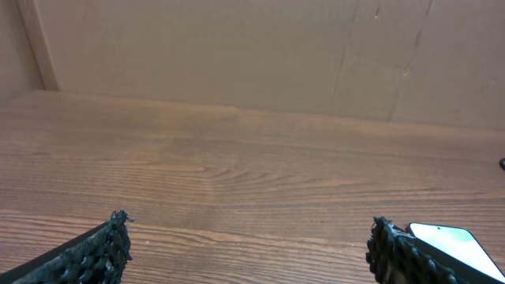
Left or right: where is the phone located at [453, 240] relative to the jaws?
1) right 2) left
1
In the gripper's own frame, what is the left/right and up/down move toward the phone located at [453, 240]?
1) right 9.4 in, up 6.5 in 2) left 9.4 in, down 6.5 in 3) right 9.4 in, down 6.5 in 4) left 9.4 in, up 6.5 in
3
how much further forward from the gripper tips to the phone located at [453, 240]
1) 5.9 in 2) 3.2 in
1
